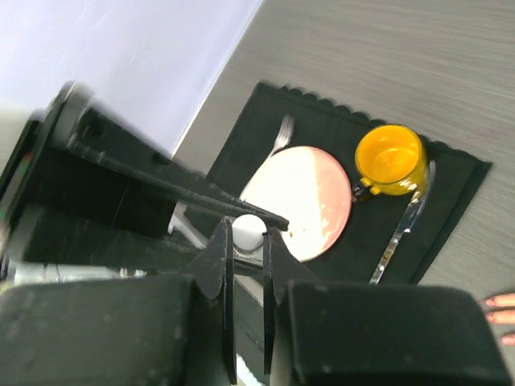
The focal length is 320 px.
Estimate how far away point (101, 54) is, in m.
0.645
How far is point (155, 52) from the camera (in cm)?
71.5
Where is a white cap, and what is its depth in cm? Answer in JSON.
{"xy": [249, 228], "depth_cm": 13.9}
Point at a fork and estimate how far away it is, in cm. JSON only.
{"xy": [285, 133], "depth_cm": 62.7}
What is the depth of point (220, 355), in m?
0.065
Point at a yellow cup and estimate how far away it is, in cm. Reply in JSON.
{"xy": [390, 153], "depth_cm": 50.0}
